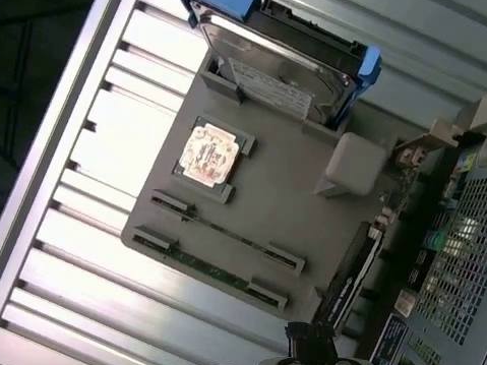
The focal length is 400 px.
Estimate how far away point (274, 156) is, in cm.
35.7
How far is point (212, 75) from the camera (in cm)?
31.9
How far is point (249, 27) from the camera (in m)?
0.21
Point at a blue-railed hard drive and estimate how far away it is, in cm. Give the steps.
Pixel: (287, 63)
Endpoints: (186, 7), (358, 96)
Span in the image = √((358 − 186)² + (96 − 7)²) = 194 px
Actual span ≈ 11.2 cm
Distance from the camera = focal length × actual span / span in the image = 400 × 11.2 / 194 = 23.1 cm
